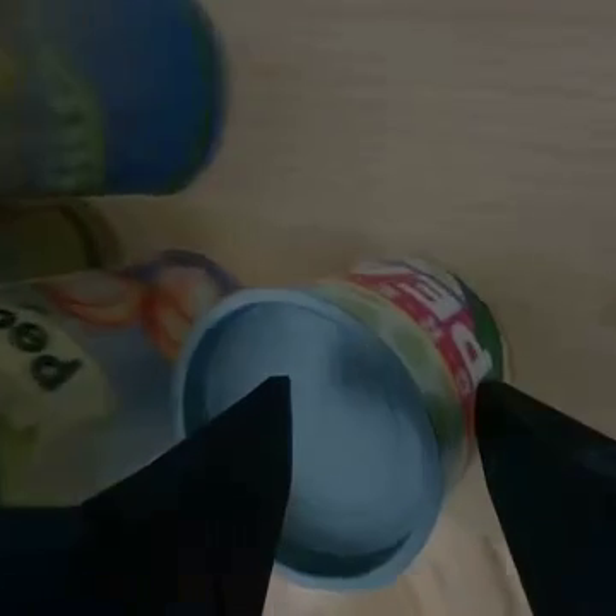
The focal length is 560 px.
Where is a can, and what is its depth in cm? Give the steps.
Position in the image: (382, 339)
Edges: (270, 289), (439, 511)
Apparent size = sqrt((439 - 270)^2 + (511 - 289)^2) = 279 px
Real size ≈ 5.0 cm
Distance from the camera = focal length * real size / apparent size = 560 * 5.0 / 279 = 10.0 cm
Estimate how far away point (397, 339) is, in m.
0.10
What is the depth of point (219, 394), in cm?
11.9
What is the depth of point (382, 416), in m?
0.10
